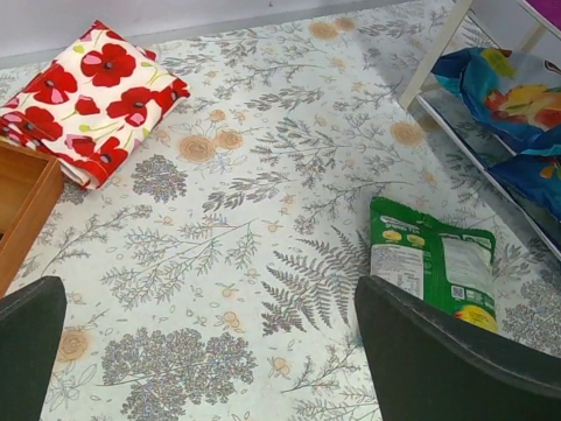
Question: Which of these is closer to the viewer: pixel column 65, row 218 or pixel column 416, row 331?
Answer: pixel column 416, row 331

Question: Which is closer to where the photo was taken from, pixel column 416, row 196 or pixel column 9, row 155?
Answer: pixel column 9, row 155

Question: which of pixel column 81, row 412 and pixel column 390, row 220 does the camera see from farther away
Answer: pixel column 390, row 220

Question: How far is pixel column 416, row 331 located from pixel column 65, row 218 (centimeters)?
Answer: 43.3

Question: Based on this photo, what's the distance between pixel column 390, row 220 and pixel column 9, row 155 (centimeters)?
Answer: 38.3

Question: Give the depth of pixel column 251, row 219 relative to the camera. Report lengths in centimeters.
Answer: 51.8

